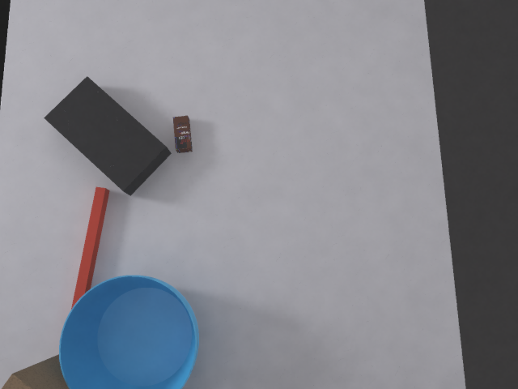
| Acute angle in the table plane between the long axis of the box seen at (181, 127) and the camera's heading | 7 degrees |
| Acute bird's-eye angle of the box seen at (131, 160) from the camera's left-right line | 42 degrees |
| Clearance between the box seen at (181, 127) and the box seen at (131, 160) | 1 centimeter |
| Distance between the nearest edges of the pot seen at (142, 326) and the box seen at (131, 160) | 12 centimeters |
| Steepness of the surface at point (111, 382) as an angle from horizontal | 65 degrees |
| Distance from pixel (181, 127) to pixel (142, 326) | 30 centimeters |
